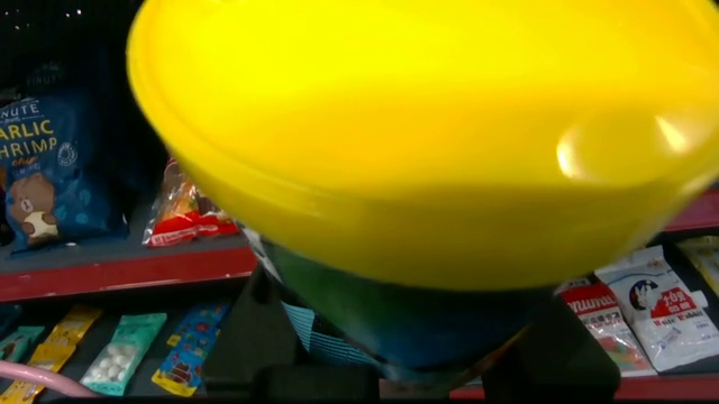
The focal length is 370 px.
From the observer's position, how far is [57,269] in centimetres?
54.9

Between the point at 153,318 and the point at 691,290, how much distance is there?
1.243 metres

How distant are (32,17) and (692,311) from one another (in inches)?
50.77

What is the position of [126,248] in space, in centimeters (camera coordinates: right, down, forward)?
(-36.9, 6.0, 56.3)

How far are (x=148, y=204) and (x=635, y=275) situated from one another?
948 mm

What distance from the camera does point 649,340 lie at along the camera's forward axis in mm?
659

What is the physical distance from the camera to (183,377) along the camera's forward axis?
2.669ft

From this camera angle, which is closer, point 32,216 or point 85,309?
point 32,216

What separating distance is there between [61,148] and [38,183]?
6.5 centimetres

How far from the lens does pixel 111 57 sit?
2.162ft

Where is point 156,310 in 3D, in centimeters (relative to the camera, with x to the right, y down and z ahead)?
(-57.1, 27.7, 100.3)

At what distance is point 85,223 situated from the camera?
577 millimetres

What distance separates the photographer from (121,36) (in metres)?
0.629

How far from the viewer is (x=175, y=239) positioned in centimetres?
52.1

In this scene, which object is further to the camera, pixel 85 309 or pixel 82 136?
pixel 85 309

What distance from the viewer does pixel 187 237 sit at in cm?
51.7

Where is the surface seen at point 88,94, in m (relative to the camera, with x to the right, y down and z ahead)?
(-0.476, -0.201, 0.622)

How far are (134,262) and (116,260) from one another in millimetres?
33

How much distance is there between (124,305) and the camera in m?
1.063

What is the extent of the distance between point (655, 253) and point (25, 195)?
117.1 centimetres
